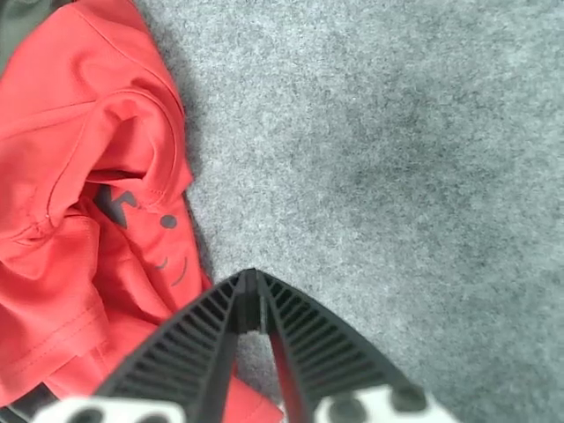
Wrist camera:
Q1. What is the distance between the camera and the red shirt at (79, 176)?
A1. 0.188m from the camera.

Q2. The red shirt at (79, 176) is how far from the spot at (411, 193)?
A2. That's roughly 0.172m.

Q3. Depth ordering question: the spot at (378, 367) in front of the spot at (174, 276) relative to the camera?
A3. yes

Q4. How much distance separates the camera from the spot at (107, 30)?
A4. The spot at (107, 30) sits about 0.212m away.

